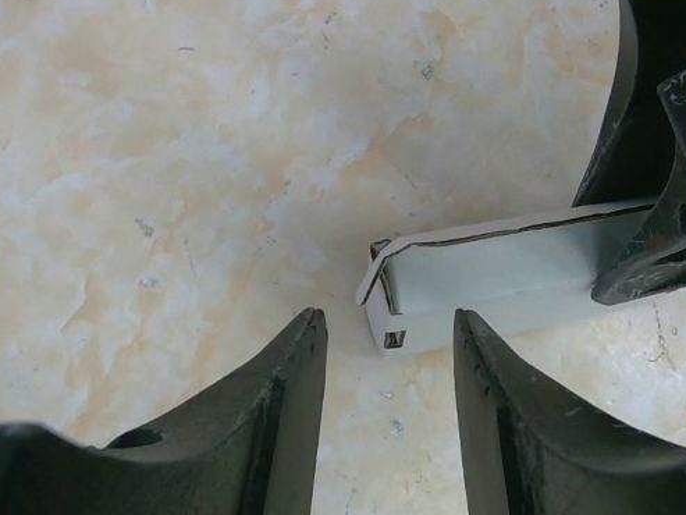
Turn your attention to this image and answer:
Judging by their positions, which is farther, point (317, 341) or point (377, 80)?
point (377, 80)

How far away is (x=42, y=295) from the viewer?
0.912 ft

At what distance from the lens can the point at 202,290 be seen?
0.278 metres

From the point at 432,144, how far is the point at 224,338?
0.437ft

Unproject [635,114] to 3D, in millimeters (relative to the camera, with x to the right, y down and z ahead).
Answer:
(83, -40, 163)

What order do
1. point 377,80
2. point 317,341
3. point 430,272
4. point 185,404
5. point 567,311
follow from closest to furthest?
1. point 185,404
2. point 317,341
3. point 430,272
4. point 567,311
5. point 377,80

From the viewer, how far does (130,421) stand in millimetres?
268

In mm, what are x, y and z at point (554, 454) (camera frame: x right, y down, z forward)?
(23, 22, 65)

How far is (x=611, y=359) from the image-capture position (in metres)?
0.270

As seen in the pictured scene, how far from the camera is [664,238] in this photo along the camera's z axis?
15.0cm

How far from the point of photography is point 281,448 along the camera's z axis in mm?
90

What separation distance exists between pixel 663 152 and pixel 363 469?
0.576 feet

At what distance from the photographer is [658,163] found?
0.600 ft

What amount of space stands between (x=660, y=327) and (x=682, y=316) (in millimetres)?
13

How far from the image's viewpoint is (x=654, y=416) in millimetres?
265

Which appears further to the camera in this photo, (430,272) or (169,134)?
(169,134)

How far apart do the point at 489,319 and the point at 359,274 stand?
0.083 metres

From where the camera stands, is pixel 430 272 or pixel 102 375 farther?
pixel 102 375

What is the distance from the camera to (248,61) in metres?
0.297

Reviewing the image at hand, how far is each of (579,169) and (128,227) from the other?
8.49 inches

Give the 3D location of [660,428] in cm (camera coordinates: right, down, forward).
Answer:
(14.5, 7.8, 26.4)

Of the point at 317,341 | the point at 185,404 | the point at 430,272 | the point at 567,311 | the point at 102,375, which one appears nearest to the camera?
the point at 185,404

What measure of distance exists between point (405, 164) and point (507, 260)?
0.107m
